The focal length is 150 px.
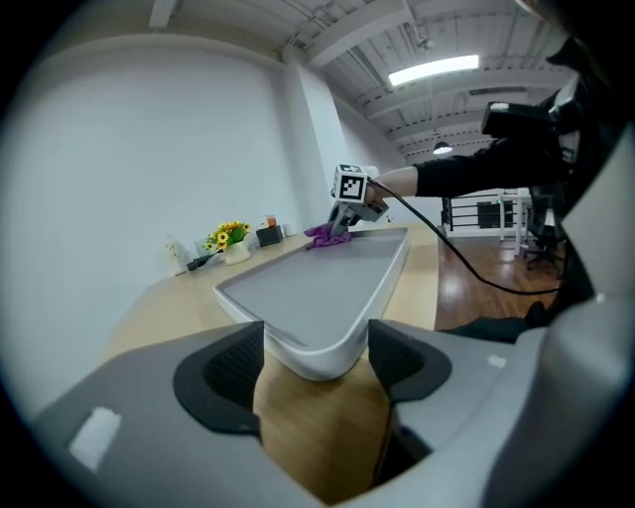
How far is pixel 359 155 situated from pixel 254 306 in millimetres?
2692

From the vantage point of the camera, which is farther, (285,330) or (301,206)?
(301,206)

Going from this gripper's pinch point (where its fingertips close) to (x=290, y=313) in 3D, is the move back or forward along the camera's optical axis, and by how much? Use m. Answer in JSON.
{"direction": "forward", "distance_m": 0.045}

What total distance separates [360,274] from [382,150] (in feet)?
13.515

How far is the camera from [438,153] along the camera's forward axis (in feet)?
10.793

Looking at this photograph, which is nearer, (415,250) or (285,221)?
(415,250)

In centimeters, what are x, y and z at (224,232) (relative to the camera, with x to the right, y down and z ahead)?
(-35.1, -7.0, 51.0)

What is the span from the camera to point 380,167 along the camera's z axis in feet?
9.375

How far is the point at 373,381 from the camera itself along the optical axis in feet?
0.251

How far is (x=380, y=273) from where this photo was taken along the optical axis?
166 millimetres

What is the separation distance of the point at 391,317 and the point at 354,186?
10.72 inches

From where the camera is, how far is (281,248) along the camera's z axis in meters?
0.652

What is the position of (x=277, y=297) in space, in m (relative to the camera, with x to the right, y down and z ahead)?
(-0.055, 0.064, 0.197)

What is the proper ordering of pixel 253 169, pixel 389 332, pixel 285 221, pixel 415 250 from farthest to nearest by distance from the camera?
1. pixel 285 221
2. pixel 253 169
3. pixel 415 250
4. pixel 389 332

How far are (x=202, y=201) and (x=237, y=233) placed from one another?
44.0 cm

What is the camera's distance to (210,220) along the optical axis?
76.7 centimetres

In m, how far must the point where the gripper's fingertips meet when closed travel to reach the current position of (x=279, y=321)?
0.061

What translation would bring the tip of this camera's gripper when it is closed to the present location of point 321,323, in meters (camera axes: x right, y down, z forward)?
(-0.004, 0.014, 0.019)

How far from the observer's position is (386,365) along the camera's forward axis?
0.064 m

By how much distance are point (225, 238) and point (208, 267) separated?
0.789 feet

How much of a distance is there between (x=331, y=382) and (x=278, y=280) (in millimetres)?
192

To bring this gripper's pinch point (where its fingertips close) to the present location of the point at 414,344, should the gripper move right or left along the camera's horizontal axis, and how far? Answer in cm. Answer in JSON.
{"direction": "right", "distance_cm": 3.2}

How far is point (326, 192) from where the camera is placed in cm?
121.7

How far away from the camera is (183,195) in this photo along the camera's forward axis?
2.083 feet

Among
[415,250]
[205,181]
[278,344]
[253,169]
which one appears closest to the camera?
[278,344]

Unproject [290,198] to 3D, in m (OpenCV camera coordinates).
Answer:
(-0.232, -0.446, 1.223)
